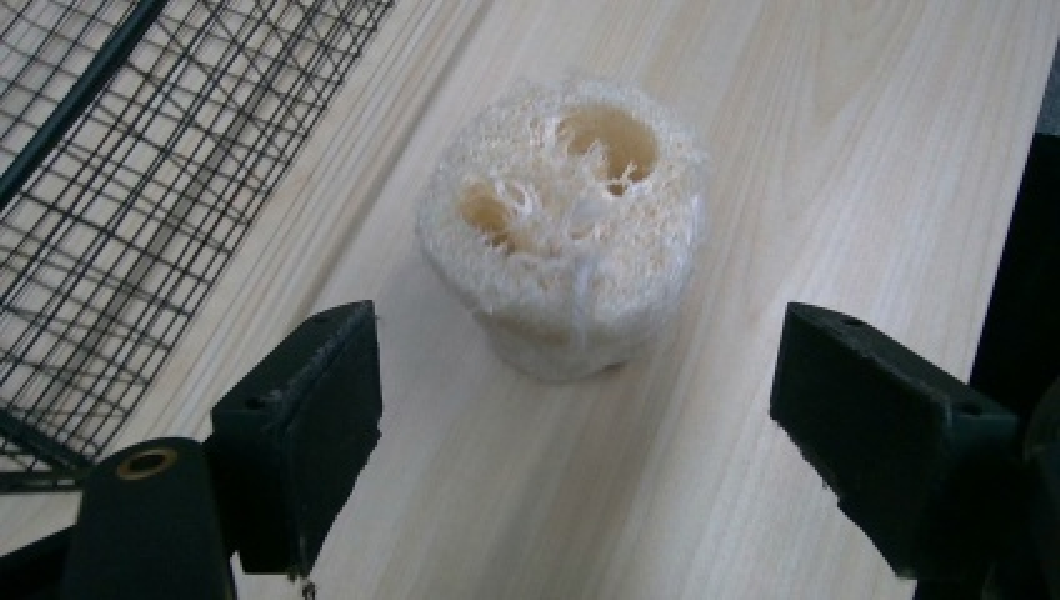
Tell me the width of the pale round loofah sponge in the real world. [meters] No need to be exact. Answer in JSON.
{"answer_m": 0.06}
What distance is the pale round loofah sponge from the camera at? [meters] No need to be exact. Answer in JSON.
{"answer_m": 0.11}
